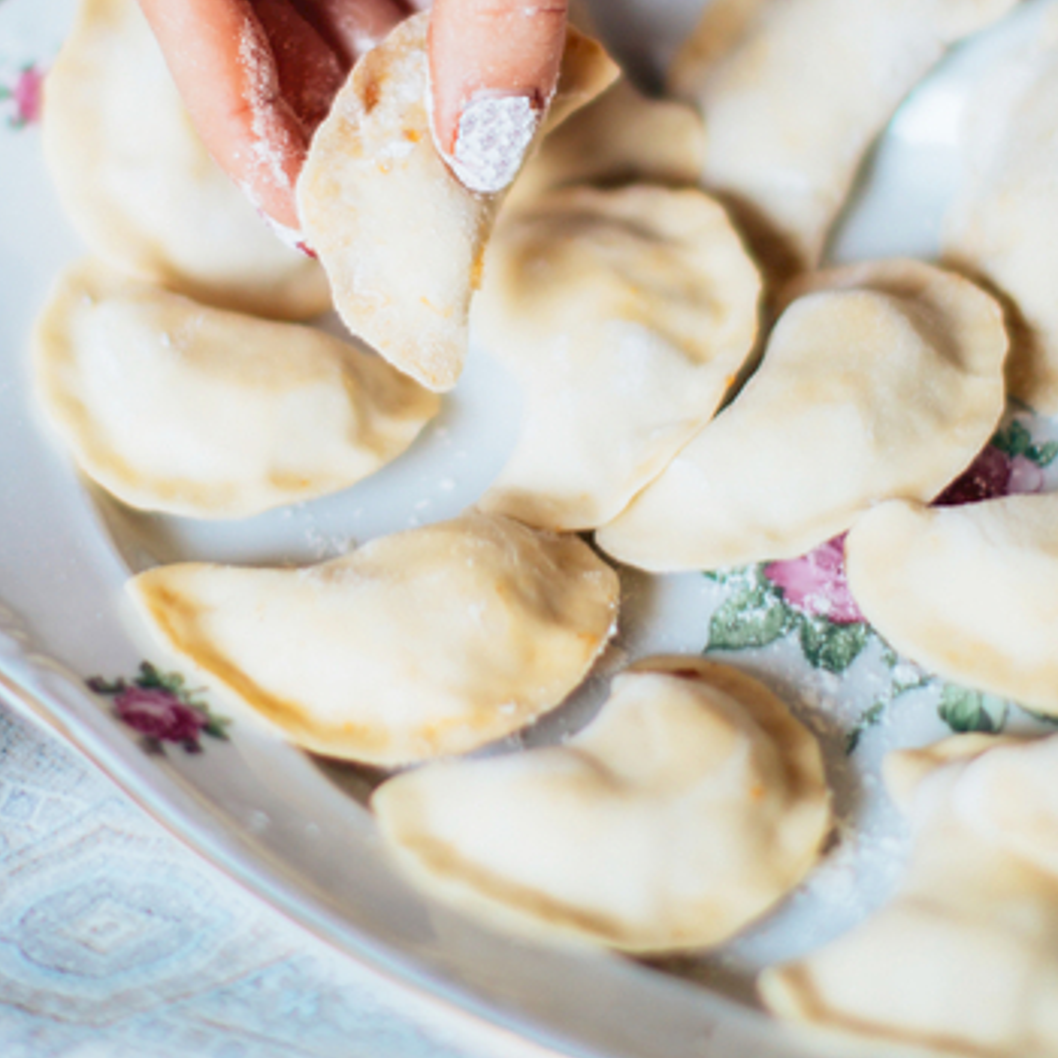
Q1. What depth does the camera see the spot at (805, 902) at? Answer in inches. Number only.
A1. 16.2

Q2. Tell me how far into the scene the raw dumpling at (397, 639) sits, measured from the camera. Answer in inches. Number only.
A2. 16.8

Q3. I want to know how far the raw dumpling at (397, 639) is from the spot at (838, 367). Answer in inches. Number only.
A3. 4.0

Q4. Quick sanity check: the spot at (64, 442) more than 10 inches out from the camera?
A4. yes

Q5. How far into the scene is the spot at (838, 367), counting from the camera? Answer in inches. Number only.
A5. 18.2

